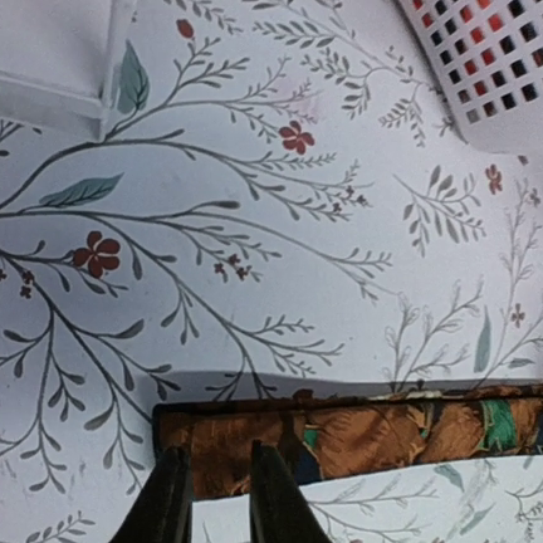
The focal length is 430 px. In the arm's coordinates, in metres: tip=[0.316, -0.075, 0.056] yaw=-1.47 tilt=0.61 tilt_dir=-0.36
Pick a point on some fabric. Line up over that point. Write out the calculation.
Fabric: pixel (331, 439)
Going straight down, the gripper lands at: (182, 411)
Error right in the image: about 0.054 m
Error up in the image: about -0.014 m
Image right, in the arm's axes = (cos(yaw), sin(yaw)) = (cos(-1.47), sin(-1.47)) = (0.101, -0.995)
Image up, in the arm's axes = (-sin(yaw), cos(yaw)) = (0.995, 0.101)
Move = error right * image right + error up * image up = 0.054 * (0.101, -0.995) + (-0.014) * (0.995, 0.101) = (-0.008, -0.055) m
Goal = tip + move = (0.316, -0.075) + (-0.008, -0.055) = (0.308, -0.130) m
Length of the move = sqrt((-0.008)^2 + (-0.055)^2) = 0.056 m
Lined up already (within 0.02 m)? 0.056 >= 0.02, so no
